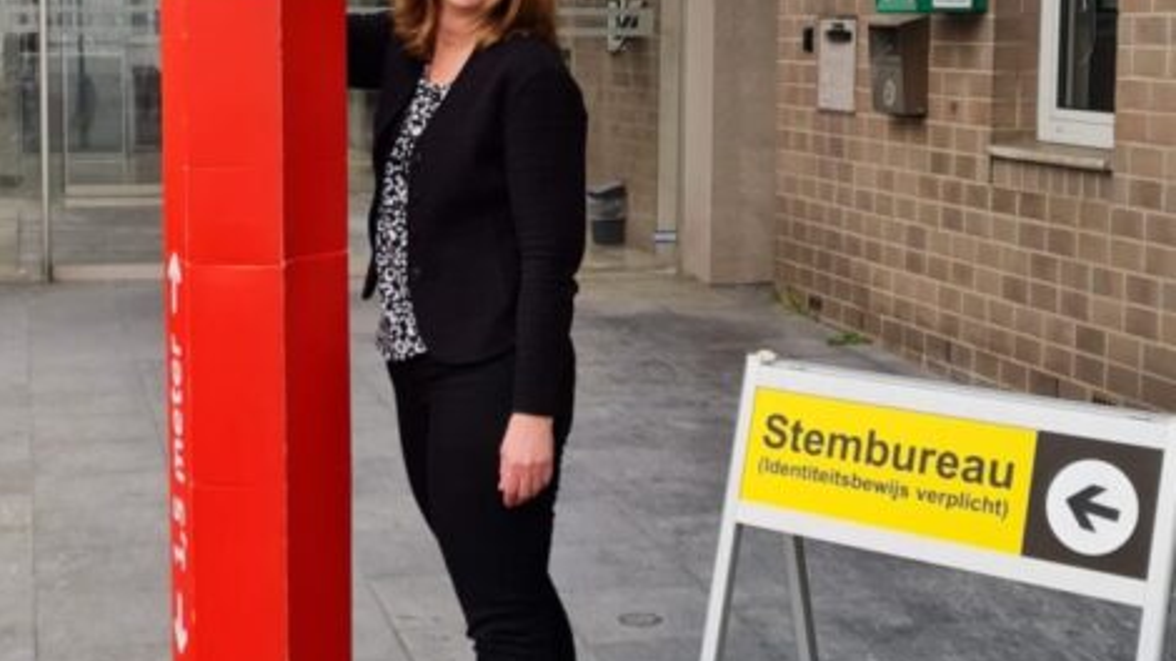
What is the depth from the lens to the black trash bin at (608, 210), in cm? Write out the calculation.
Edges: (608, 183), (608, 247)
True span across the view: about 37.3 cm
Apparent span = 247 - 183 = 64 px
Focal length: about 2170 px
Distance from the camera = focal length * true span / apparent span = 2170 * 37.3 / 64 = 1264.7 cm
